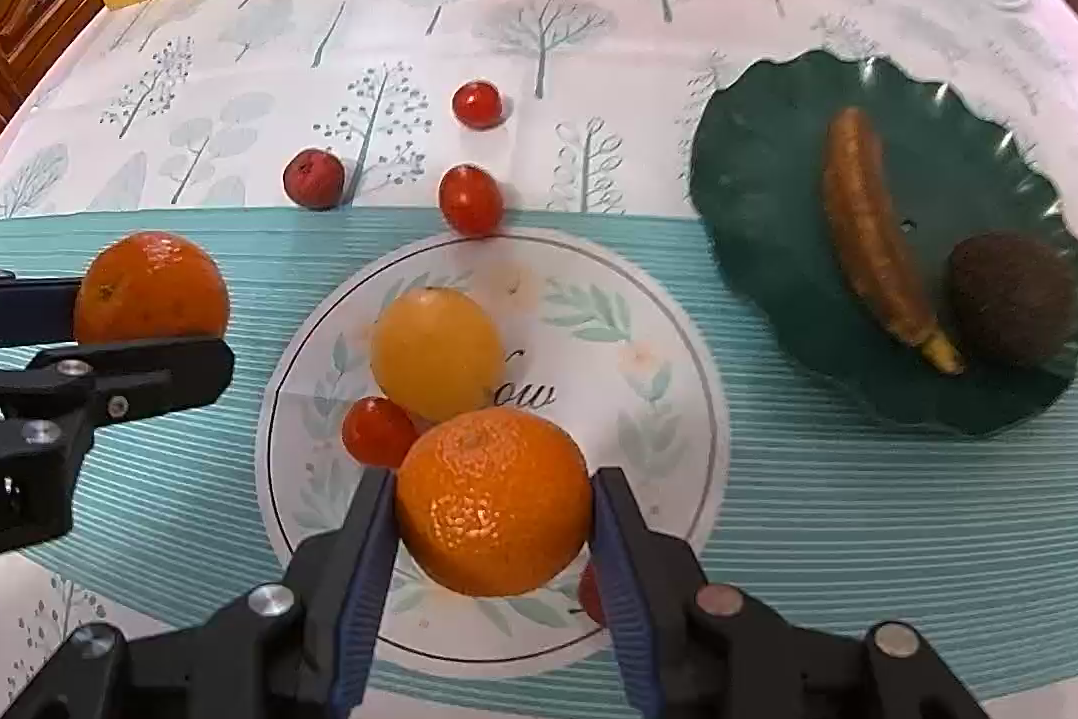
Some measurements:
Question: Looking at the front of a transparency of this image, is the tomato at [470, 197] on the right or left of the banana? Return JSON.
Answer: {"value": "left"}

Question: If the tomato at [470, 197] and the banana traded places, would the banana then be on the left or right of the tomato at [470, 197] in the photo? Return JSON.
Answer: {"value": "left"}

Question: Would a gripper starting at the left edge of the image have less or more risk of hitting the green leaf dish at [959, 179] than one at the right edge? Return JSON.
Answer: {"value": "less"}

